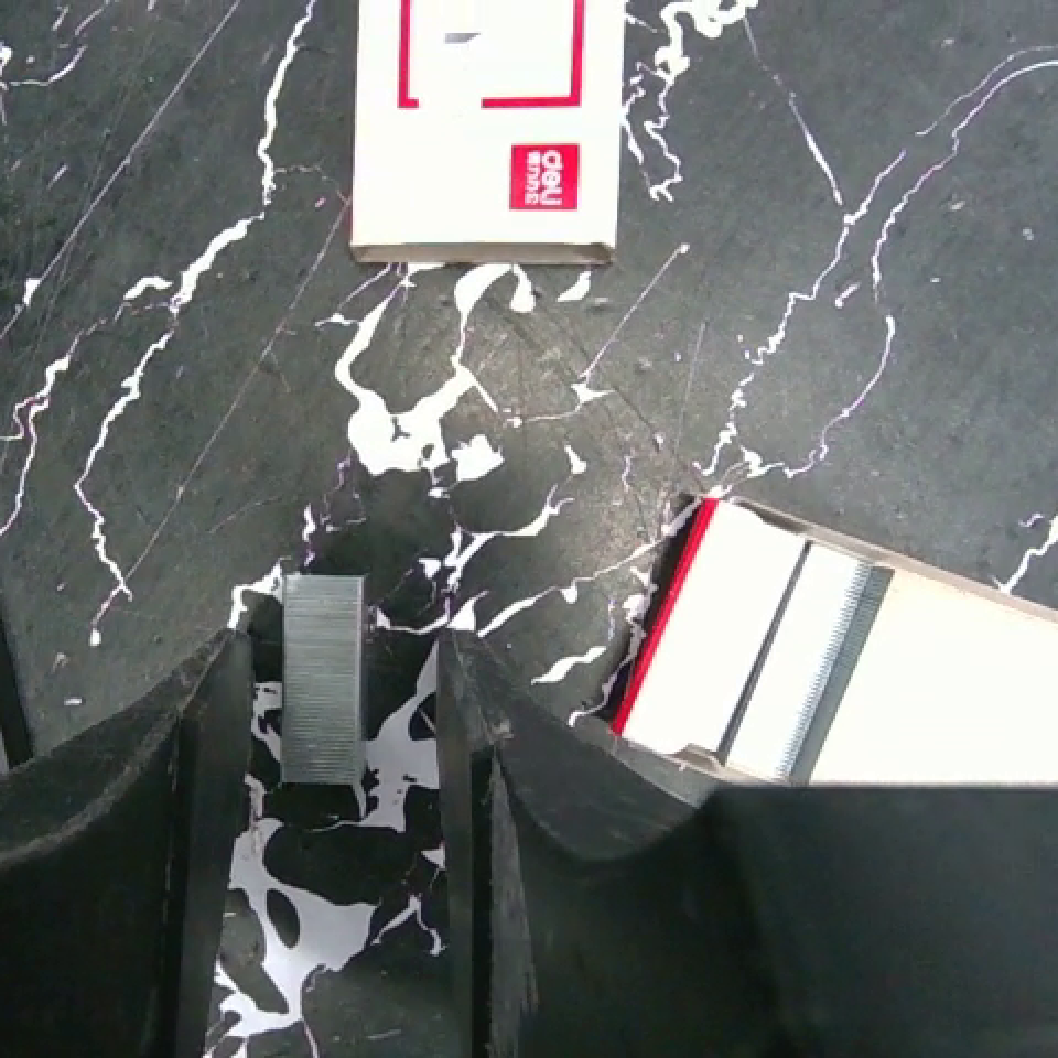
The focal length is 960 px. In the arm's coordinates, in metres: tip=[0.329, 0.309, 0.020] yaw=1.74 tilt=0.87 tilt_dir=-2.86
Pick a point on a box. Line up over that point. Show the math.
Box: at (488, 76)
Spot straight below the gripper: (341, 649)
Error right in the picture: about 0.024 m
Error up in the picture: about 0.085 m
Picture right, in the arm's axes = (cos(yaw), sin(yaw)) = (cos(1.74), sin(1.74)) = (-0.168, 0.986)
Picture up, in the arm's axes = (-sin(yaw), cos(yaw)) = (-0.986, -0.168)
Move = error right * picture right + error up * picture up = 0.024 * (-0.168, 0.986) + 0.085 * (-0.986, -0.168) = (-0.088, 0.009) m
New position = tip + move = (0.329, 0.309) + (-0.088, 0.009) = (0.241, 0.318) m
Length of the move = sqrt((-0.088)^2 + 0.009^2) = 0.088 m
Lined up to begin with (within 0.02 m)? 0.088 >= 0.02, so no
